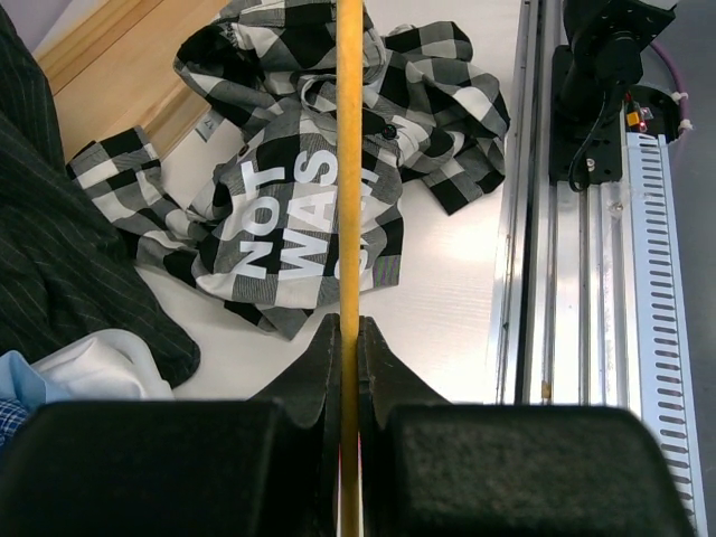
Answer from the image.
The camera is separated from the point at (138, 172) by 47.6 cm.
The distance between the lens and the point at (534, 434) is 3.3 cm.
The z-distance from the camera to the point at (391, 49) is 46.2 cm.
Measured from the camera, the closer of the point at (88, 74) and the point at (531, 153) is the point at (531, 153).
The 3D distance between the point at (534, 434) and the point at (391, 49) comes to 49.7 cm.
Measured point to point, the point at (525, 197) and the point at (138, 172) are 42.0 cm apart.
